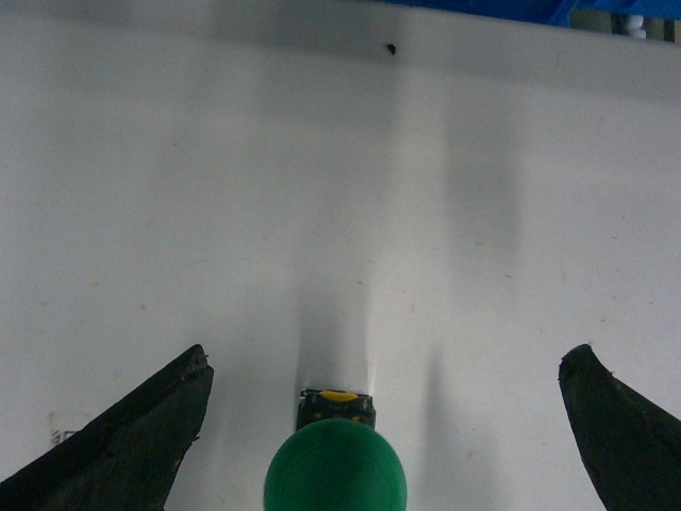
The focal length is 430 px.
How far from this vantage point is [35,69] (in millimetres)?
201

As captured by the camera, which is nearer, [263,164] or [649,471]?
[649,471]

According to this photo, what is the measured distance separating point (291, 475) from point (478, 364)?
11.2 centimetres

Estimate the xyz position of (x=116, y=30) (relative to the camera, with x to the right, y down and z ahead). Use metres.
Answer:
(-0.111, -0.112, 0.206)

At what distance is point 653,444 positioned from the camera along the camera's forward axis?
0.07 m

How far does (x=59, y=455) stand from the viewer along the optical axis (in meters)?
0.07

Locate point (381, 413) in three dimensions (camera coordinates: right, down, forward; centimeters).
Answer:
(1.5, 6.6, 18.6)

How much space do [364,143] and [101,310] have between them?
5.54 inches

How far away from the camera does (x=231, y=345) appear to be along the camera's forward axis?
0.19 meters

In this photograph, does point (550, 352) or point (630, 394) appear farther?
point (550, 352)

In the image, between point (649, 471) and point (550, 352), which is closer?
point (649, 471)

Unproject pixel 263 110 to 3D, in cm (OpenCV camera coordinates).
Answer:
(-4.0, -7.3, 20.4)

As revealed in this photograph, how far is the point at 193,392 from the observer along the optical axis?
0.09 metres

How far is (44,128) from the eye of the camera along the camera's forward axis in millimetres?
198

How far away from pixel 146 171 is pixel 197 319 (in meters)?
0.07

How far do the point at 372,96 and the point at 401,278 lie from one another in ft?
0.29

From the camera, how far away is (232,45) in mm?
208

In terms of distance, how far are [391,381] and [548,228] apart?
0.343ft

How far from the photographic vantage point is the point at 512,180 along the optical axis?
20.7 centimetres

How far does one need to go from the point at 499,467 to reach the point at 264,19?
0.24m

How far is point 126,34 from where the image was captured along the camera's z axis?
20.6 cm
